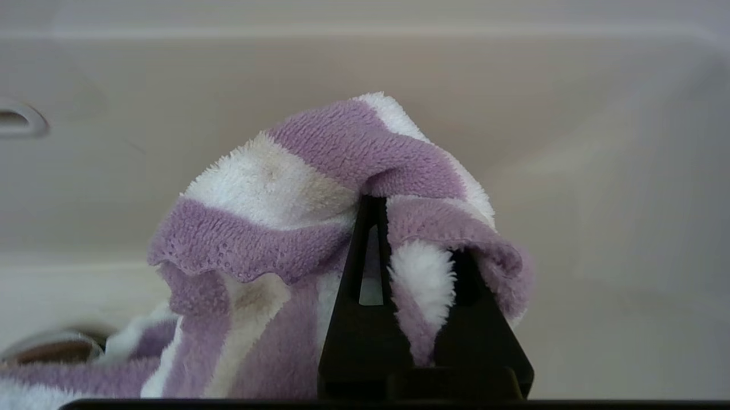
Range to the surface at [18, 122]? Tell me briefly. Estimated at 150 millimeters.
In this picture, how far from the camera is the sink basin at [598, 171]? Tell me briefly. Looks like 167 millimeters.
Is the surface at [580, 239] nearer the camera than the surface at [325, 79], or is it the reverse? Tell me briefly. The surface at [325, 79], it seems.
What depth would a depth sensor at the camera report for the surface at [123, 177]? Tell me briefly. Approximately 177 millimeters.
Find the distance between the sink basin at [598, 171] and the surface at [36, 130]. Tell me briefly. I'd say 244 millimeters.
is the surface at [544, 99] closer than 80 millimeters to the camera
Reply YES or NO. NO
distance camera the surface at [36, 130]
Tell me briefly. Roughly 153 millimeters.
